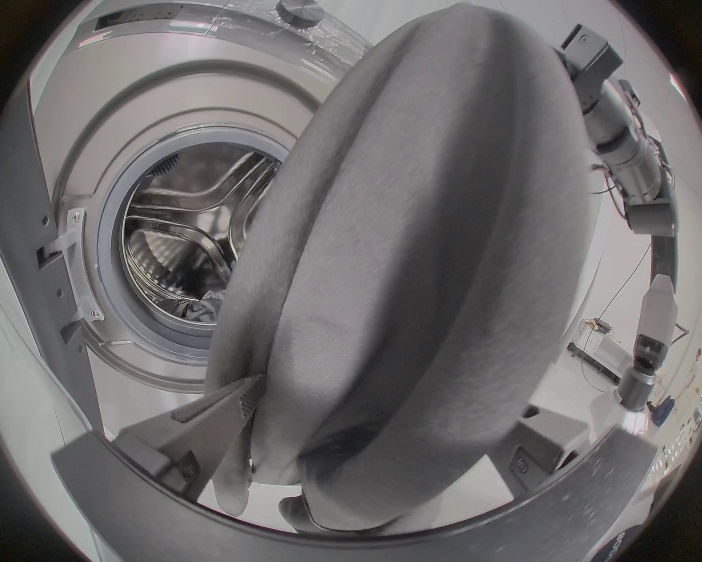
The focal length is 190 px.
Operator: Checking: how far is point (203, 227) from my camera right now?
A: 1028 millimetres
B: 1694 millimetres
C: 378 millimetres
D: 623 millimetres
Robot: C
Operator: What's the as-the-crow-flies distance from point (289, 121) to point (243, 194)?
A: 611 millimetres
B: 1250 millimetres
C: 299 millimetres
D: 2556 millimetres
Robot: C
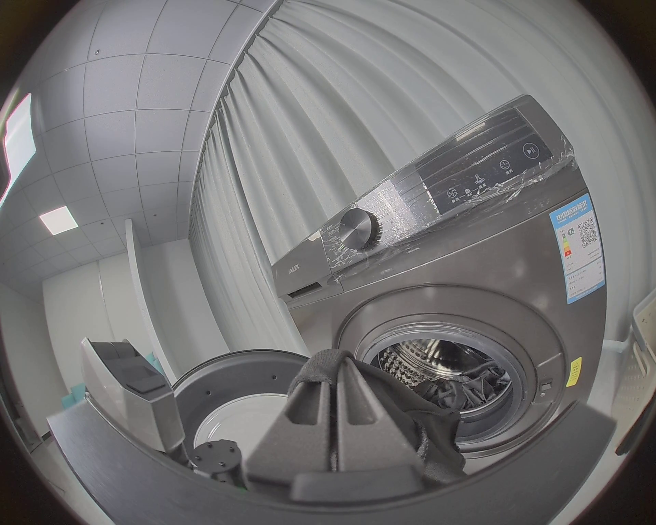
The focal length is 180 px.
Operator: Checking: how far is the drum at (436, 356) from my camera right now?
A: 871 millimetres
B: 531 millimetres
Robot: B
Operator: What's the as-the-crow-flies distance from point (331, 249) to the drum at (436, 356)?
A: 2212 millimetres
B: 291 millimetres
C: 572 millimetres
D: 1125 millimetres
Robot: C
